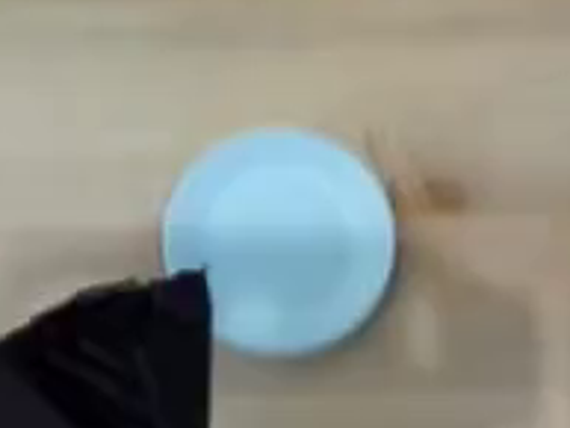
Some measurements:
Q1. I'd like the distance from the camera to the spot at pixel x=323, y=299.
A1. Estimated at 53.8 cm.

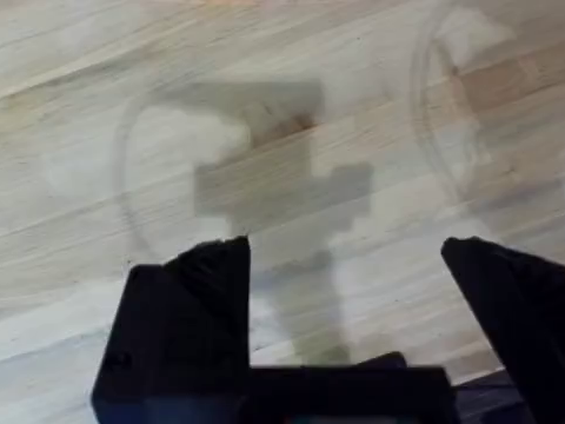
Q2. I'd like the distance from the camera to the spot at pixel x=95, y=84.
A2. Estimated at 44.5 cm.

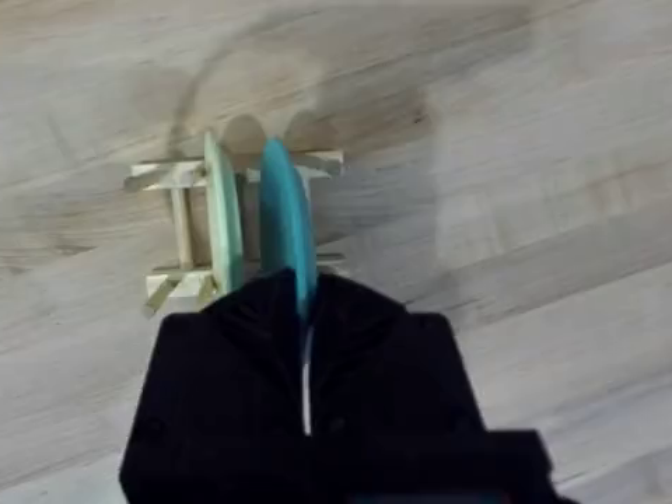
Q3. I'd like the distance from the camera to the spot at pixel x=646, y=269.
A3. Estimated at 37.2 cm.

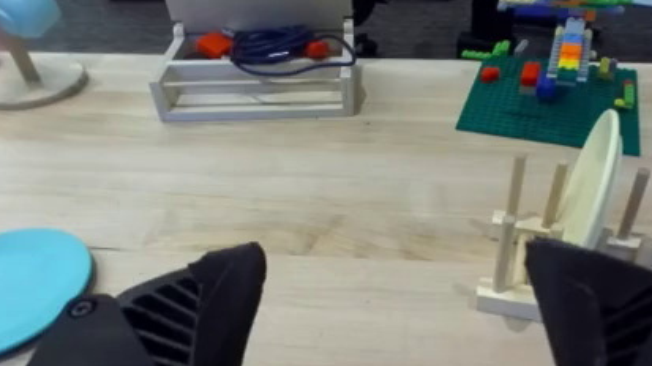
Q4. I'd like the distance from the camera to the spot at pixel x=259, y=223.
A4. Estimated at 44.2 cm.

